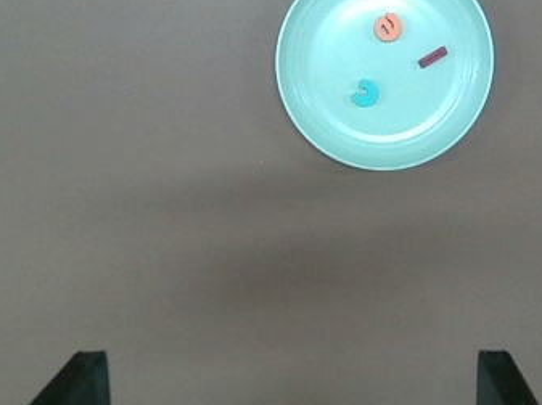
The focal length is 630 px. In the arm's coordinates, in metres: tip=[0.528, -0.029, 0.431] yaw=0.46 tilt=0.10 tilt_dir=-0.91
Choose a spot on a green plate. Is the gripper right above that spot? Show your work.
Green plate: at (386, 60)
Going straight down, the gripper lands at: (314, 110)
Error right in the picture ≈ 0.068 m
Error up in the picture ≈ 0.045 m
Picture right, in the arm's axes = (cos(yaw), sin(yaw)) = (cos(0.46), sin(0.46)) = (0.896, 0.444)
Picture up, in the arm's axes = (-sin(yaw), cos(yaw)) = (-0.444, 0.896)
Move = error right × picture right + error up × picture up = 0.068 × (0.896, 0.444) + 0.045 × (-0.444, 0.896) = (0.041, 0.071) m
New position = tip + move = (0.528, -0.029) + (0.041, 0.071) = (0.569, 0.042) m
Length of the move = √(0.041² + 0.071²) = 0.082 m
Lined up (within 0.02 m)? 0.082 ≥ 0.02, so no
